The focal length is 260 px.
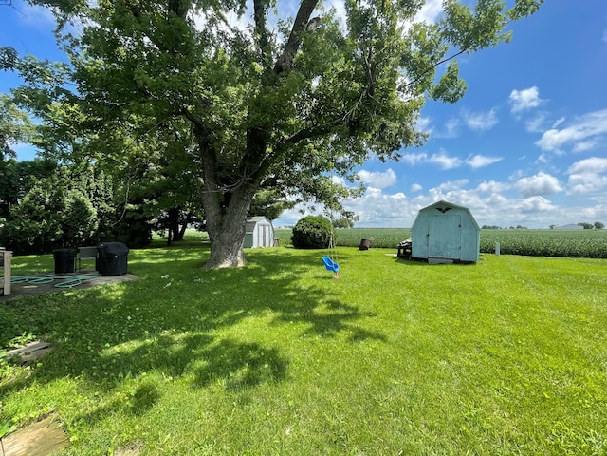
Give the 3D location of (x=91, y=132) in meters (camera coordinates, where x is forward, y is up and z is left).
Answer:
(7.93, 2.91, 6.47)

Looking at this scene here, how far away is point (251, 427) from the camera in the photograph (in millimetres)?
2184

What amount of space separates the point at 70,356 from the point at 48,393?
842 millimetres

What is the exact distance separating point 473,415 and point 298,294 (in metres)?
4.29

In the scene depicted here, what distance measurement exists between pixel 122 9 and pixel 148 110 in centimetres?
215

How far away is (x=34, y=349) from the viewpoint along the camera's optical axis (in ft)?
11.3

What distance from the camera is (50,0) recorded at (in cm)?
622

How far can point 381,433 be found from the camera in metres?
2.12

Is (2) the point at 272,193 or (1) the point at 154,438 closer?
(1) the point at 154,438

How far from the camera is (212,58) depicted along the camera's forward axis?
271 inches

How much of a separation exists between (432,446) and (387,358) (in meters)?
1.29

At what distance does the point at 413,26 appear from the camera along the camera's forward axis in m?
7.53

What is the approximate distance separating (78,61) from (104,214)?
11725mm

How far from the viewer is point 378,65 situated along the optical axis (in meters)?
7.15

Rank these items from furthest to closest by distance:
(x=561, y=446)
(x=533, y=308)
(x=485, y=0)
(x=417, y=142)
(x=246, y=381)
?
(x=417, y=142) > (x=485, y=0) > (x=533, y=308) > (x=246, y=381) > (x=561, y=446)

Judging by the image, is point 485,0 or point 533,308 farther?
point 485,0

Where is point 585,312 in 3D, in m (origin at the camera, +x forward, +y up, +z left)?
(4.89, -1.58, -5.32)

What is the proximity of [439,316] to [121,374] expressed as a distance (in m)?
4.87

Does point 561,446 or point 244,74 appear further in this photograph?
point 244,74

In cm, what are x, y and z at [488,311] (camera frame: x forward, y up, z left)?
(500, -160, -357)

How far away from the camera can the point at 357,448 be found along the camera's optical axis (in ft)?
6.47

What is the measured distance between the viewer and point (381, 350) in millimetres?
3516

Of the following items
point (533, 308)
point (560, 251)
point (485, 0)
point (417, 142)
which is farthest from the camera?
point (560, 251)
